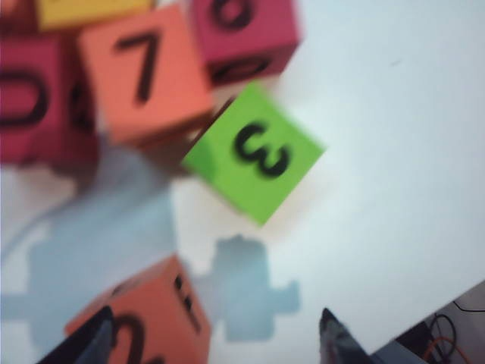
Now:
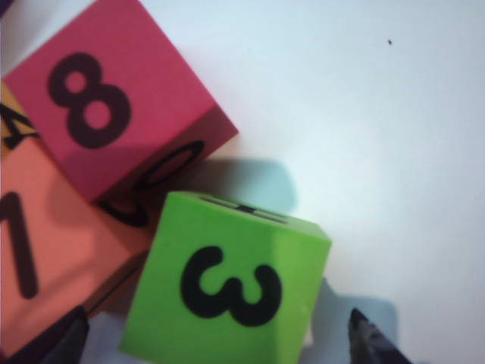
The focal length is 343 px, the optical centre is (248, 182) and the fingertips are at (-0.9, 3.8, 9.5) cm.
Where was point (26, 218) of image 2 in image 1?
[160, 50]
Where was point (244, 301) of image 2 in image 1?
[264, 164]
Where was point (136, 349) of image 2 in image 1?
[192, 165]
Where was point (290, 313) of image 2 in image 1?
[286, 180]
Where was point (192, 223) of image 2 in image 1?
[256, 104]
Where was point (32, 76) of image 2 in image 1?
out of view
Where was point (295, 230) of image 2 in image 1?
[307, 137]
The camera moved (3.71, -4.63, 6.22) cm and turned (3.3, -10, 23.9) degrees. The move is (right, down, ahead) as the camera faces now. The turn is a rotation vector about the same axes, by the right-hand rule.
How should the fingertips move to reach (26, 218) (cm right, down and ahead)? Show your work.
Match in image 1: (160, 50)
Lens distortion: small
Corrected for the turn = (160, 50) rotated by (-3.3, 10, -23.9) degrees = (182, 109)
Parallax in x = 182 − 26 = 156 px
Pixels from centre = 182 − 248 = -66 px
Depth = (focal length × move right − pixels from centre × move ahead) ÷ parallax = (343 × 3.71 − (-66) × 6.22) ÷ 156 = (1272.53 − (-410.52)) ÷ 156 = 1683.05 ÷ 156 = 10.8 cm
Right of the camera = (x − centre x) × depth ÷ focal length = (26 − 248) × 10.8 ÷ 343 = -7.0 cm
Down from the camera = (y − centre y) × depth ÷ focal length = (218 − 182) × 10.8 ÷ 343 = 1.1 cm
Offset = (right, down, depth) − fingertips = (-7.0, 1.1, 10.8) − (-0.9, 3.8, 9.5) = (-6.1, -2.7, 1.3) cm
Between the fingers? no
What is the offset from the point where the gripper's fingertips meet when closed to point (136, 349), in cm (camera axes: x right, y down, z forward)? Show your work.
Match in image 1: (192, 165)
Lens distortion: small
Corrected for the turn = (192, 165) rotated by (-3.3, 10, -23.9) degrees = (253, 196)
Parallax in y = 196 − 349 = -153 px
Pixels from centre = 196 − 182 = 14 px
Depth = (focal length × move down − pixels from centre × move ahead) ÷ parallax = (343 × (-4.63) − 14 × 6.22) ÷ (-153) = (-1588.09 − 87.08) ÷ (-153) = -1675.17 ÷ (-153) = 10.9 cm
Right of the camera = (x − centre x) × depth ÷ focal length = (136 − 248) × 10.9 ÷ 343 = -3.6 cm
Down from the camera = (y − centre y) × depth ÷ focal length = (349 − 182) × 10.9 ÷ 343 = 5.3 cm
Offset = (right, down, depth) − fingertips = (-3.6, 5.3, 10.9) − (-0.9, 3.8, 9.5) = (-2.7, 1.5, 1.4) cm
Between the fingers? no
